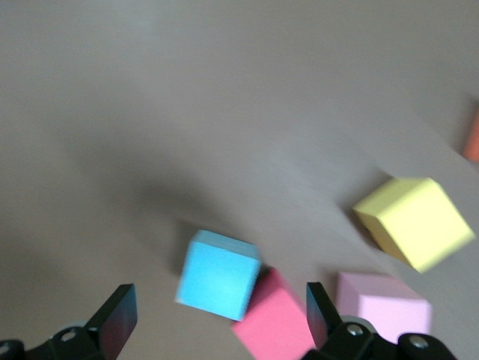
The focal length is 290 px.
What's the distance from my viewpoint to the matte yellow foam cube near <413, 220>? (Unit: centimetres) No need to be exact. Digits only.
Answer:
25
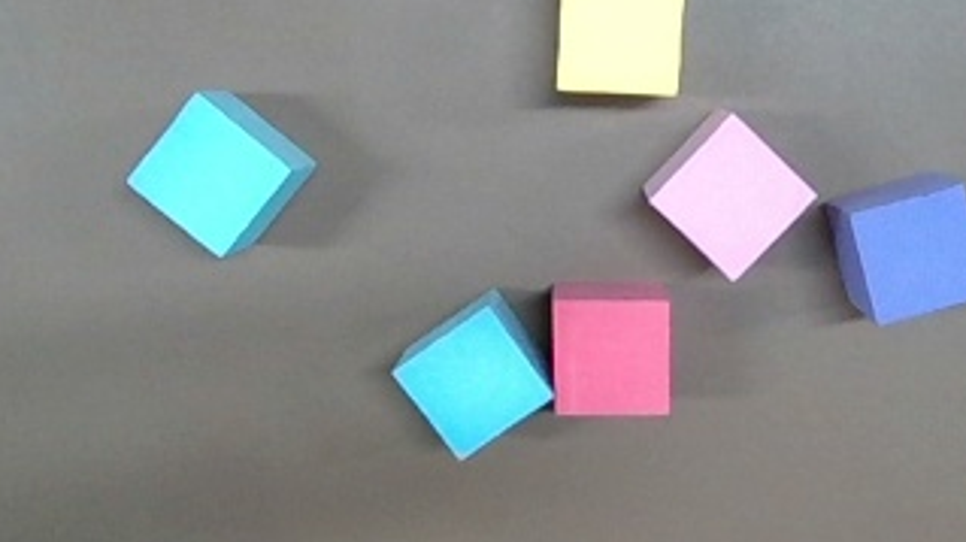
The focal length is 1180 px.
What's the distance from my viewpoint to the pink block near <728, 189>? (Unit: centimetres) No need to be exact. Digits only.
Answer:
58
